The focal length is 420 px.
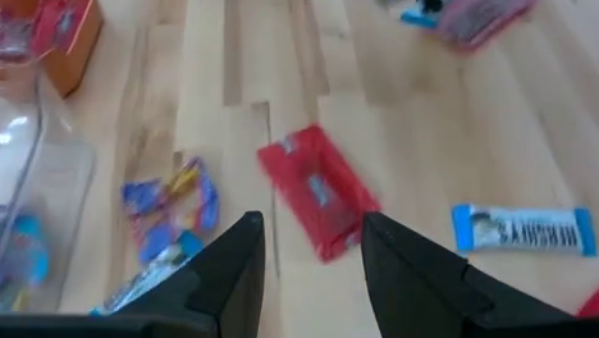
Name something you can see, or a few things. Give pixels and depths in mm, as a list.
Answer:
- blue-and-white candy (522, 229): 298 mm
- red candy (312, 191): 328 mm

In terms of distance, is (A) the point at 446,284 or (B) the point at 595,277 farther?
(B) the point at 595,277

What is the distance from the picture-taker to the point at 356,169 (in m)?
0.342

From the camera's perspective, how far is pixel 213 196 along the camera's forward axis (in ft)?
1.076

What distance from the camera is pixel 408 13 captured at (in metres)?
0.428

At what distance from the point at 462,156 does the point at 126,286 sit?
0.913 ft

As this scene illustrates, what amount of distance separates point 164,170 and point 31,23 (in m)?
0.245

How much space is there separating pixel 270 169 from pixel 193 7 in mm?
239

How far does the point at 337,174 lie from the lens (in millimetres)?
335

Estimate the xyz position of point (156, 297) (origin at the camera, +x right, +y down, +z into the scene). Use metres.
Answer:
(-0.022, 0.019, 0.062)

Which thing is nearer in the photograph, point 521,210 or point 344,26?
point 521,210

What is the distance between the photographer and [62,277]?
311 millimetres

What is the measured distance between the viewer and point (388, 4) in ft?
1.440

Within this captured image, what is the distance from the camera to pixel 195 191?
332mm

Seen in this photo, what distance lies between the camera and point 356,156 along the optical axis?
0.348 m

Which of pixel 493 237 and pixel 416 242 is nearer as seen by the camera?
pixel 416 242

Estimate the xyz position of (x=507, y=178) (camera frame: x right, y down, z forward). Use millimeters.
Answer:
(160, 7, 329)

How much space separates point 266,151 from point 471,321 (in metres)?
0.300
